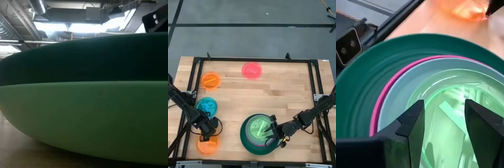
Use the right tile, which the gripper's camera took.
Estimate the distance from the camera to the lime plate @ (x=442, y=95). I need it in m. Answer: 0.173
